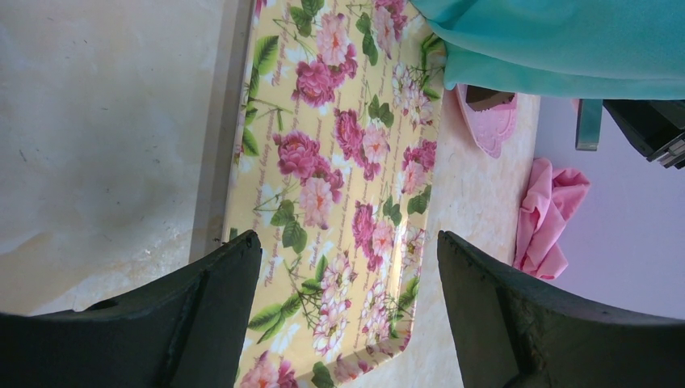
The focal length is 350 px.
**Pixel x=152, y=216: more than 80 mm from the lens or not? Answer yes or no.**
Yes

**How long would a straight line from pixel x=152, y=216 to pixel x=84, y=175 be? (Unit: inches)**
1.2

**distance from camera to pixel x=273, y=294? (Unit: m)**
0.212

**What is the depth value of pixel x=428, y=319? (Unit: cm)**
39.9

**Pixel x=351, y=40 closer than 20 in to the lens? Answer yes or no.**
Yes

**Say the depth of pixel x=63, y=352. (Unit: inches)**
2.0

